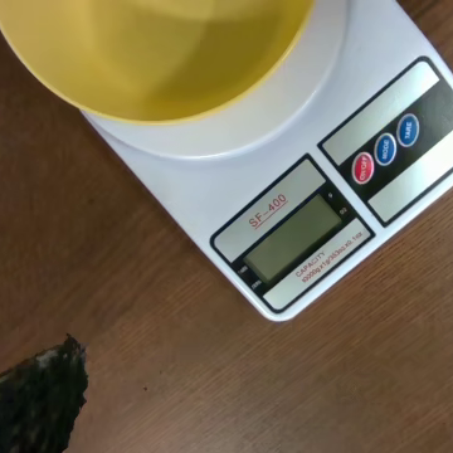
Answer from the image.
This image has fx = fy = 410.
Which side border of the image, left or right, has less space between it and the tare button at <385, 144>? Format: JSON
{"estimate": "right"}
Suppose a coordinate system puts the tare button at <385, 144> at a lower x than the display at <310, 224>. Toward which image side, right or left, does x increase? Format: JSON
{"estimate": "left"}
